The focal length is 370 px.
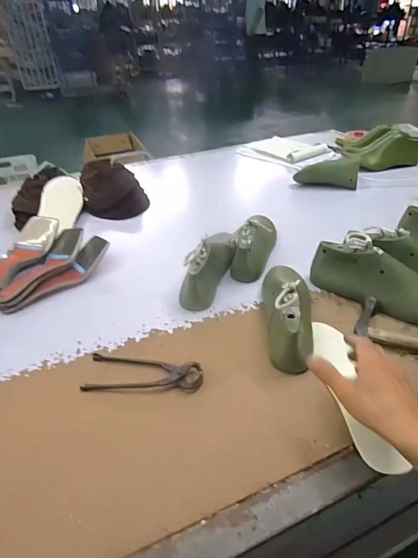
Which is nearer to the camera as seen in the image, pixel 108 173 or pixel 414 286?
pixel 414 286

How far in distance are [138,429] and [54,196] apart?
0.698m

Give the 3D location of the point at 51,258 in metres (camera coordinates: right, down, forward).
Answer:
(-0.332, -0.043, 0.779)

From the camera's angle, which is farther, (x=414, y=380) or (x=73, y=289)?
(x=73, y=289)

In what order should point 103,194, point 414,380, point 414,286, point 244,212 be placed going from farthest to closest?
point 244,212 > point 103,194 > point 414,286 > point 414,380

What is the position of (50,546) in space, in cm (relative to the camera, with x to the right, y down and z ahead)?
(-16.3, 27.5, 37.9)

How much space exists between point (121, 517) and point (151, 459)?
0.223ft

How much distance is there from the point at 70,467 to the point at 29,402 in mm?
110

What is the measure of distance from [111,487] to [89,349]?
0.709 ft

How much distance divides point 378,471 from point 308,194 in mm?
842

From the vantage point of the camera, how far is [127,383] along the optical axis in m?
0.521

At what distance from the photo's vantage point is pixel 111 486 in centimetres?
43.3

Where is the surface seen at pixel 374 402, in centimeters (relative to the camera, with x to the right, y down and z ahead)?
(16.5, 12.3, 36.6)

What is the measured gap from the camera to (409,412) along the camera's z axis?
34.9cm

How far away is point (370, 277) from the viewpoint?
62.2 centimetres

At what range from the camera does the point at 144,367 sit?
54.4 centimetres

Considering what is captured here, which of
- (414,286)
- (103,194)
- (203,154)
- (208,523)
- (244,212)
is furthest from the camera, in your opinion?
(203,154)

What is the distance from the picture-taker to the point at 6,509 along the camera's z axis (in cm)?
39.4

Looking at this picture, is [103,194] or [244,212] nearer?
[103,194]

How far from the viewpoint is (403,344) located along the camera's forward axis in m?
0.537

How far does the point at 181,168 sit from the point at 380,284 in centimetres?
89.9

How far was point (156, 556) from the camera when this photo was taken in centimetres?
35.5

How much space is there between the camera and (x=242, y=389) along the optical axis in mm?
521
